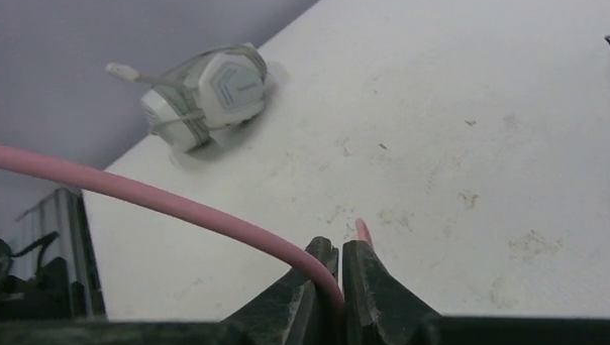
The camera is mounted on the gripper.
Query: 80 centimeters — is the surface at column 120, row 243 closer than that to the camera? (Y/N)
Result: Y
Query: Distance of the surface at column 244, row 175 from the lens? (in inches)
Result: Approximately 21.5 inches
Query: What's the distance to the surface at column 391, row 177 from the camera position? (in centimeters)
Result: Approximately 42.7 centimeters
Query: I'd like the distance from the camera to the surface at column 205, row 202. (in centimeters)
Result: Approximately 55.0 centimeters
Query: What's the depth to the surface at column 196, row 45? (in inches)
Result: Approximately 29.9 inches
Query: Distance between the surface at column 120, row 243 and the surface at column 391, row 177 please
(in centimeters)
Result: Approximately 36.5 centimeters
